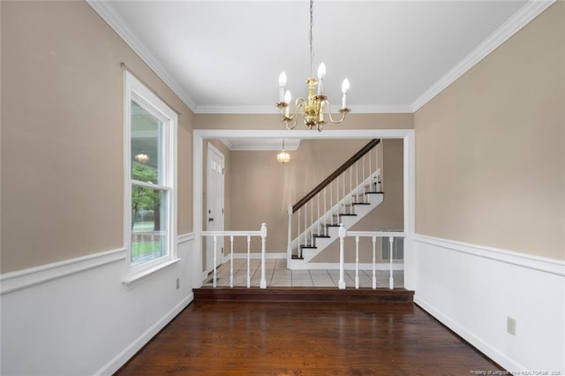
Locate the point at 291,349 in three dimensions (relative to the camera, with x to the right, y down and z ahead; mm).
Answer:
(79, 1380, 2324)

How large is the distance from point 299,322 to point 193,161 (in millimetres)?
2344

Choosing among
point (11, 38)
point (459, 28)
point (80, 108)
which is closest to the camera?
point (11, 38)

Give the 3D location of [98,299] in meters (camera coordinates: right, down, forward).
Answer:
(-1.22, 0.74, 1.80)

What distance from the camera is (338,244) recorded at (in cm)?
498

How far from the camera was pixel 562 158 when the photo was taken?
1.63 metres

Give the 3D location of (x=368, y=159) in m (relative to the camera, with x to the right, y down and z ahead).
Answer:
(1.65, -0.55, 5.22)

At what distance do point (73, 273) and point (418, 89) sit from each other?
356 cm

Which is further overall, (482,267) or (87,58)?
(482,267)

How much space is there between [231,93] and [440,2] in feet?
7.14

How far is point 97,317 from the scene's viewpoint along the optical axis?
5.87 feet

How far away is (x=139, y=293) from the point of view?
229cm

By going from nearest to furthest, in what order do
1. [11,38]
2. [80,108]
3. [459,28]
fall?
[11,38] → [80,108] → [459,28]

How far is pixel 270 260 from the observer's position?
5.60m

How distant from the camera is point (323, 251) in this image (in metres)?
4.96

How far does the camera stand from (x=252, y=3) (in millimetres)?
1773

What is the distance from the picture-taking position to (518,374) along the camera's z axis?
6.26 feet

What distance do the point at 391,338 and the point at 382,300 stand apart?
99 cm

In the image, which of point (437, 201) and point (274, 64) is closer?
point (274, 64)

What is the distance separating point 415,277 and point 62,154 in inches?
149

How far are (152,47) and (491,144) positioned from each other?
291 centimetres

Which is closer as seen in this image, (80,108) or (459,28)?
(80,108)

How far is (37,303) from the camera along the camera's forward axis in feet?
4.55
